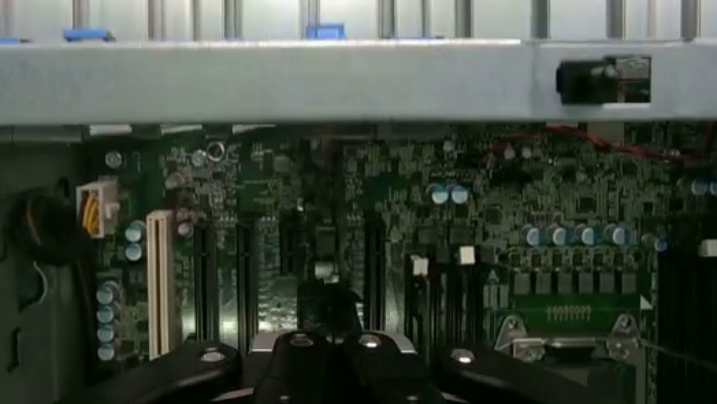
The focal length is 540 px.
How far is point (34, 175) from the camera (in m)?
0.22
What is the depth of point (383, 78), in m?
0.11
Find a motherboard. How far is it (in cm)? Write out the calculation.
Position in the image: (519, 237)
Edges: (96, 265), (658, 265)
Size in pixels = 658 - 96 = 562 px
Actual size ≈ 27.5 cm
Depth = focal length × actual size / size in pixels = 540 × 27.5 / 562 = 26.4 cm
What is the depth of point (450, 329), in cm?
26.1
